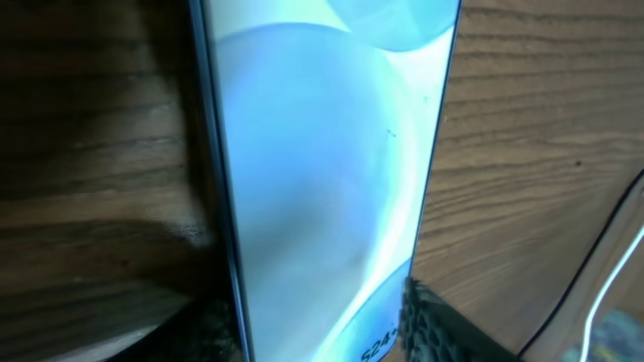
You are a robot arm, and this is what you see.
> Work out where to send the fingers, relative to themselves, to reach the phone.
[1] right by 0.2 cm, then down by 6.3 cm, then forward by 0.5 cm
[2] right by 0.2 cm, then up by 6.3 cm, then forward by 0.5 cm
[2] right by 0.2 cm, then up by 6.3 cm, then forward by 0.5 cm
